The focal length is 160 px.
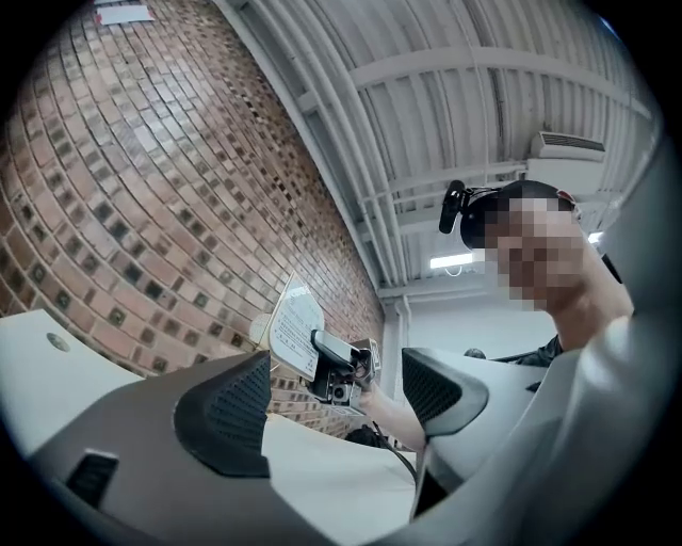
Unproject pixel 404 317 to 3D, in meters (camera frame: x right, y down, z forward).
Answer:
(1.316, 0.911, 2.822)

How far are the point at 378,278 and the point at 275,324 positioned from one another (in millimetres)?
2914

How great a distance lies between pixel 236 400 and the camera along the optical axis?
63 mm

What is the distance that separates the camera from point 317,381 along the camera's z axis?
0.24 metres

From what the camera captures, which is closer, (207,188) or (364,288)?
(207,188)

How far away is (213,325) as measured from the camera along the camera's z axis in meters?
0.46

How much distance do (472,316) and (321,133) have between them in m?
3.54

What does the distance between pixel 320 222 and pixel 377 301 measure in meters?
2.01

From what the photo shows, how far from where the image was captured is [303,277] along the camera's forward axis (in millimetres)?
943

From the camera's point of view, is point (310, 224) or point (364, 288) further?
point (364, 288)

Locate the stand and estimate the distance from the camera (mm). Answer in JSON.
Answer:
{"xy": [289, 332], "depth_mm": 189}

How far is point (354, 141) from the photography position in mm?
1132

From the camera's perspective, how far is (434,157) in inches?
54.46

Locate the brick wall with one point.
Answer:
[129, 182]

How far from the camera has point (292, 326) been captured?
0.20 m

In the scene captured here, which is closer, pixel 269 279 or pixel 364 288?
pixel 269 279

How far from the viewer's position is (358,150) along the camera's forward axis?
1.19m

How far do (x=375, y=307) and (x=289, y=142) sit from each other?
2.44 m

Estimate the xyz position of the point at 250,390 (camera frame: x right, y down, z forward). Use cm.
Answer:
(-5.0, 7.3, 7.7)
